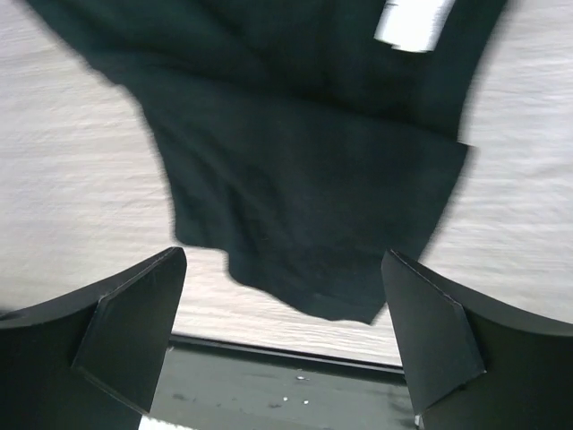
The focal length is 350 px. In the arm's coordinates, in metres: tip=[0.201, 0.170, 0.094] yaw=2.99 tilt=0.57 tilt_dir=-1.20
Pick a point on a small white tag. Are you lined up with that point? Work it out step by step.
Small white tag: at (410, 23)
Where the gripper would land: (321, 199)
Gap right in the image ≈ 0.040 m
Gap up in the image ≈ 0.095 m
Image right, in the arm's axes = (cos(yaw), sin(yaw)) = (cos(2.99), sin(2.99)) = (-0.989, 0.151)
Image up, in the arm's axes = (-sin(yaw), cos(yaw)) = (-0.151, -0.989)
Move = gap right · image right + gap up · image up = 0.040 · (-0.989, 0.151) + 0.095 · (-0.151, -0.989) = (-0.054, -0.088) m
New position = tip + move = (0.201, 0.170) + (-0.054, -0.088) = (0.147, 0.082) m
Length of the move = √((-0.054)² + (-0.088)²) = 0.103 m
Lined up (within 0.02 m)? 0.103 ≥ 0.02, so no
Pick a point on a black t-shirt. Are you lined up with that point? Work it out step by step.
Black t-shirt: at (304, 170)
Where the gripper would land: (321, 199)
Gap right in the image ≈ -0.011 m
Gap up in the image ≈ 0.018 m
Image right, in the arm's axes = (cos(yaw), sin(yaw)) = (cos(2.99), sin(2.99)) = (-0.989, 0.151)
Image up, in the arm's axes = (-sin(yaw), cos(yaw)) = (-0.151, -0.989)
Move = gap right · image right + gap up · image up = -0.011 · (-0.989, 0.151) + 0.018 · (-0.151, -0.989) = (0.008, -0.019) m
New position = tip + move = (0.201, 0.170) + (0.008, -0.019) = (0.209, 0.151) m
Length of the move = √(0.008² + (-0.019)²) = 0.021 m
Lined up (within 0.02 m)? 0.021 ≥ 0.02, so no
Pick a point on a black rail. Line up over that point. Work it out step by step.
Black rail: at (286, 394)
Where the gripper would land: (321, 199)
Gap right in the image ≈ -0.024 m
Gap up in the image ≈ -0.183 m
Image right, in the arm's axes = (cos(yaw), sin(yaw)) = (cos(2.99), sin(2.99)) = (-0.989, 0.151)
Image up, in the arm's axes = (-sin(yaw), cos(yaw)) = (-0.151, -0.989)
Move = gap right · image right + gap up · image up = -0.024 · (-0.989, 0.151) + (-0.183) · (-0.151, -0.989) = (0.051, 0.177) m
New position = tip + move = (0.201, 0.170) + (0.051, 0.177) = (0.252, 0.347) m
Length of the move = √(0.051² + 0.177²) = 0.184 m
Lined up already (within 0.02 m)? 0.184 ≥ 0.02, so no
